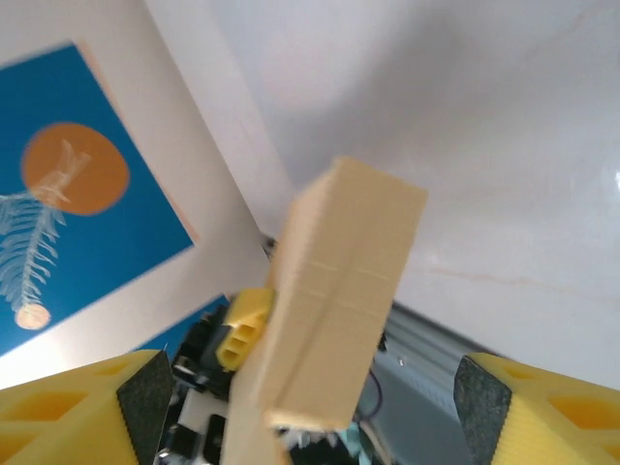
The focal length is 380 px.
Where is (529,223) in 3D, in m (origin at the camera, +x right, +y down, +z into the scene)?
(0.124, -0.005, 0.212)

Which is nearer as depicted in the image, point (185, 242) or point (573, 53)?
point (573, 53)

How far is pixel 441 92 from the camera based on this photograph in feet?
0.708

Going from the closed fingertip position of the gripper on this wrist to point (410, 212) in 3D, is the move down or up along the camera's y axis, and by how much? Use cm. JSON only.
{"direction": "up", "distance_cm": 4.1}

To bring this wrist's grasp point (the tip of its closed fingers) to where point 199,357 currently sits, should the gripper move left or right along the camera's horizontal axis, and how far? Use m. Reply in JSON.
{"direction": "left", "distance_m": 0.085}

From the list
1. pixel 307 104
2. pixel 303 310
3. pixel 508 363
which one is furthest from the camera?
pixel 307 104

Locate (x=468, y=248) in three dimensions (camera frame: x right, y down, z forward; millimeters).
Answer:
(113, 11, 267)

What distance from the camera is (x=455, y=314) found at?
32.8 centimetres

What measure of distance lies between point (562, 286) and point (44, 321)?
30.67 inches

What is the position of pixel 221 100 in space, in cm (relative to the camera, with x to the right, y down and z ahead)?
(-12.9, -19.6, 56.2)

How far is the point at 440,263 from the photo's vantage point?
1.007 feet

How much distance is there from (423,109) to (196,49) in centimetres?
42.7

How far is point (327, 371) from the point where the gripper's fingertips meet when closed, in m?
0.055

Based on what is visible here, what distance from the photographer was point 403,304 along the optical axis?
0.407 meters

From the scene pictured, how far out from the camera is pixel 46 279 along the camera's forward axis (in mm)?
669

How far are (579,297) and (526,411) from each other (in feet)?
0.602

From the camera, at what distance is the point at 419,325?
15.66 inches

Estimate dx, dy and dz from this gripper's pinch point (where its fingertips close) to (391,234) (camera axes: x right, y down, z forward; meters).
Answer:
(0.030, -0.033, 0.050)

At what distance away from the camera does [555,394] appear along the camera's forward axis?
70mm

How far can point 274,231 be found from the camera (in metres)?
0.698

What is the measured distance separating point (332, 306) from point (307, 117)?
262 millimetres

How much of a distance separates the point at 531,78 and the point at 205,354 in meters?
0.262

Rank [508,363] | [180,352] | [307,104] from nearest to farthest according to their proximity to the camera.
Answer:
[508,363] → [180,352] → [307,104]

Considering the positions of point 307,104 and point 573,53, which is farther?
point 307,104

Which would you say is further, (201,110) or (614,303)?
(201,110)

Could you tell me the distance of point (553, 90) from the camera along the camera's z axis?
0.539 ft

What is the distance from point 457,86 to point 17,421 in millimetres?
222
